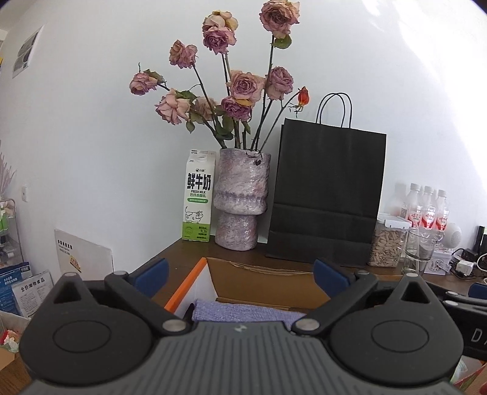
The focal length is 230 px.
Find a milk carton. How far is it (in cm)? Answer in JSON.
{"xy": [200, 165], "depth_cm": 54.7}
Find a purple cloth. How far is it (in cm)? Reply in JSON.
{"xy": [207, 310], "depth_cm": 17.1}
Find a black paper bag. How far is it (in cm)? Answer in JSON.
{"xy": [330, 169], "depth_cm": 48.1}
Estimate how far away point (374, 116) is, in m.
0.527
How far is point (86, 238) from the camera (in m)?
0.779
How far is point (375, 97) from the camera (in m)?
0.516
